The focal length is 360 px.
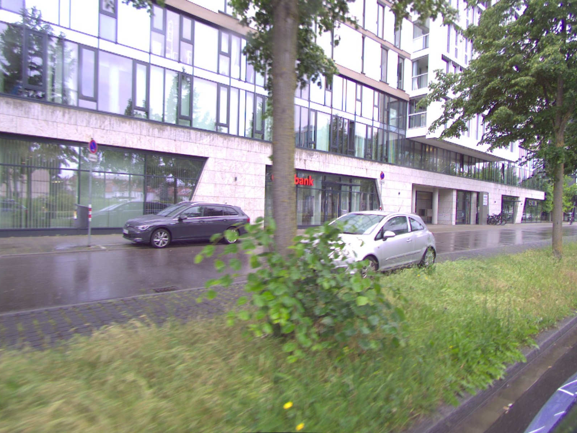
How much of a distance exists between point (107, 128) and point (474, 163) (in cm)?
3606

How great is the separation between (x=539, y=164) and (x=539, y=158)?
0.48 ft

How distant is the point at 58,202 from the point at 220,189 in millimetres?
6929

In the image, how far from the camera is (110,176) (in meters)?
14.9

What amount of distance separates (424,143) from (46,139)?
89.9ft

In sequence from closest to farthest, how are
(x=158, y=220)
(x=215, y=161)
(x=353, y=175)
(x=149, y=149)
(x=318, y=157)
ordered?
(x=158, y=220) → (x=149, y=149) → (x=215, y=161) → (x=318, y=157) → (x=353, y=175)

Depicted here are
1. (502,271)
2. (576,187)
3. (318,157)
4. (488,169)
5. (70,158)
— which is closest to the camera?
(502,271)

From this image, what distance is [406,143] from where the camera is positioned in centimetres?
3183

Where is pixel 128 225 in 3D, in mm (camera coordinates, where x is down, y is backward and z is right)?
(275, -11337, -5120)

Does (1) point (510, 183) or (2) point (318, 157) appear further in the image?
(1) point (510, 183)

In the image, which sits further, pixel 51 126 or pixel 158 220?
pixel 51 126

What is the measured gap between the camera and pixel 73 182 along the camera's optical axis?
1388cm

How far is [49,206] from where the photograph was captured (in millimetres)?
13236

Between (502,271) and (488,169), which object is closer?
(502,271)

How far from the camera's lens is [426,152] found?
3101cm

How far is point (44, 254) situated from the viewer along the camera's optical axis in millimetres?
9468

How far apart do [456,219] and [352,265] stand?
3213 centimetres

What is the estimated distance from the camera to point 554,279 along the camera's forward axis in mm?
5681

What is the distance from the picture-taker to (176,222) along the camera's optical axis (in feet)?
38.6

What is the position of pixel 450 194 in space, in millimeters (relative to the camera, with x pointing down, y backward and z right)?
(-2082, -35273, 15789)

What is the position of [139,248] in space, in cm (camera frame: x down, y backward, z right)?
(96, -1117, -470)

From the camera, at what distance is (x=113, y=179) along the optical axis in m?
15.0

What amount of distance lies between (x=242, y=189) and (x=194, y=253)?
8264mm
